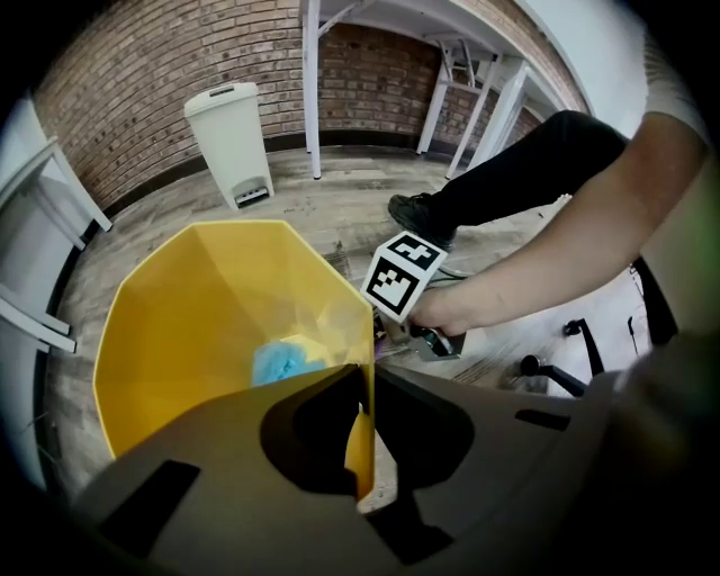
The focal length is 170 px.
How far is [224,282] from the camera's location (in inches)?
5.46

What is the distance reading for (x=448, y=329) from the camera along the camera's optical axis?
19.2cm

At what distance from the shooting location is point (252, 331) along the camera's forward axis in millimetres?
177

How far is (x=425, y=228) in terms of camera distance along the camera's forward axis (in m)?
0.498

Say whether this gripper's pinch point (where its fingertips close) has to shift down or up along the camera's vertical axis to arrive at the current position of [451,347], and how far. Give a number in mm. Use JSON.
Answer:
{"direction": "down", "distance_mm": 29}

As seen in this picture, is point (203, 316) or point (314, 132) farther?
point (314, 132)

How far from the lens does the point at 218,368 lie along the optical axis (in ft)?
0.489

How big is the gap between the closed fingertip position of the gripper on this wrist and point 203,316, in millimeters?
171

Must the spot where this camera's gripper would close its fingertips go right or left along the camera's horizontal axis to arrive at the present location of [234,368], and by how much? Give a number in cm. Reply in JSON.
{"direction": "left", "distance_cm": 15.7}

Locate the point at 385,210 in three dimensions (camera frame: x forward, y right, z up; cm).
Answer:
(58.6, 9.4, 26.6)

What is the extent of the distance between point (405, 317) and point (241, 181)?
635mm

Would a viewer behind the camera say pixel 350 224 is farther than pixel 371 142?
No

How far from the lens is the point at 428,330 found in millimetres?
204

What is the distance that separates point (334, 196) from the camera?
1.972ft

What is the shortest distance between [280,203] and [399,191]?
48.7 centimetres

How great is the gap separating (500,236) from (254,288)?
89.2 centimetres

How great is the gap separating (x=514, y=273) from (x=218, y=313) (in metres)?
0.299

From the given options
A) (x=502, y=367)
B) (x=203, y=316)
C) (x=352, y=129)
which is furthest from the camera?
(x=352, y=129)

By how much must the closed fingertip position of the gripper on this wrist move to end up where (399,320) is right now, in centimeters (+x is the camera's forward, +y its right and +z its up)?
(7.5, 3.7, 1.3)

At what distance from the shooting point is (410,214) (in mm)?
515

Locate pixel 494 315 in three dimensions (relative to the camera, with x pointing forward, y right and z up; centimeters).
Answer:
(15.1, 14.3, -3.4)

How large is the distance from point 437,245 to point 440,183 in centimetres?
52.2

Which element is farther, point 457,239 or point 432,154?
point 432,154

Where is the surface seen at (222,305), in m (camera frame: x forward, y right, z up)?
(0.144, -0.140, -0.022)

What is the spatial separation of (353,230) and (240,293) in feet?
1.391

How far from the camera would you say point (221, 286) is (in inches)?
5.44

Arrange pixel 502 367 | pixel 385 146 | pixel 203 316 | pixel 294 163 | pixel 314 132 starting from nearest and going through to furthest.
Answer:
pixel 203 316
pixel 502 367
pixel 314 132
pixel 294 163
pixel 385 146
